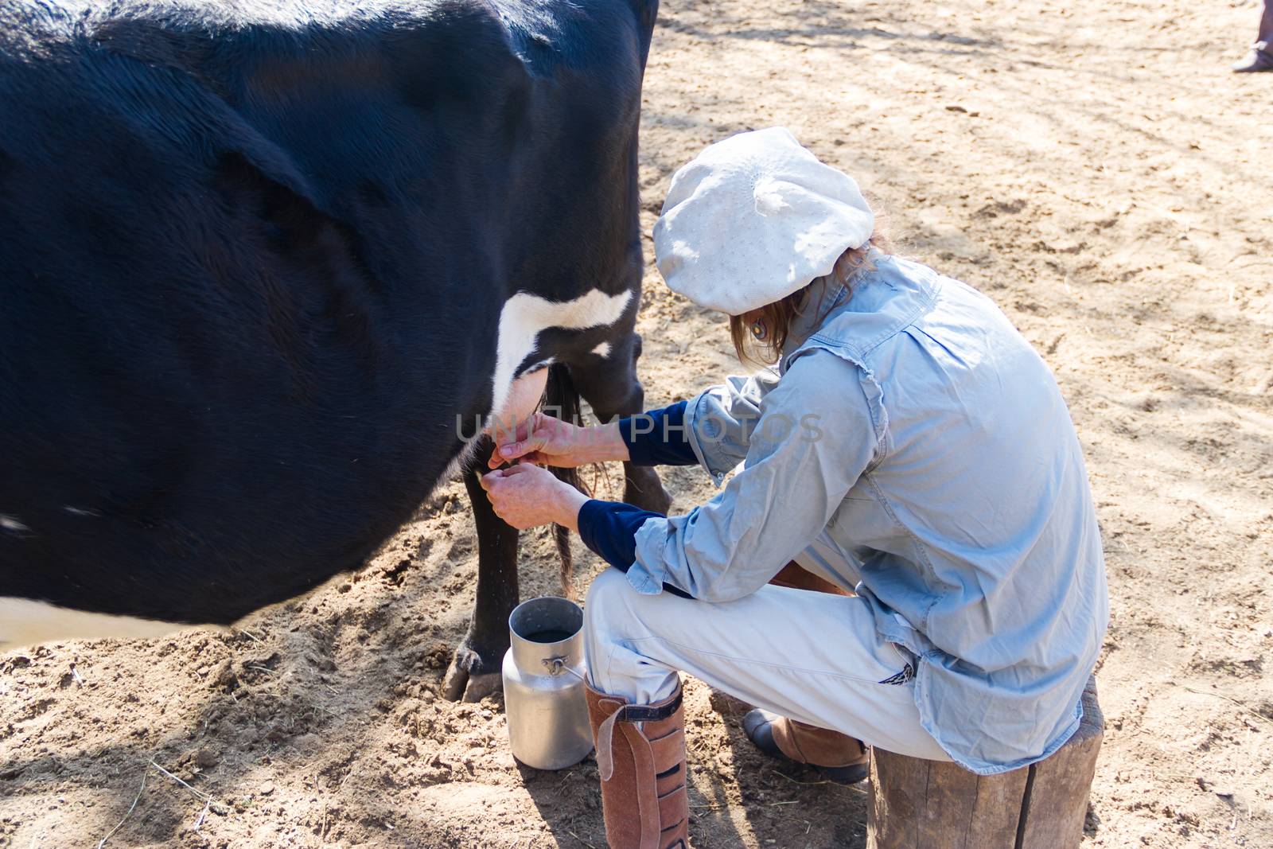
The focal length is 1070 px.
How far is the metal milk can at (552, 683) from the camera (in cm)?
217.0
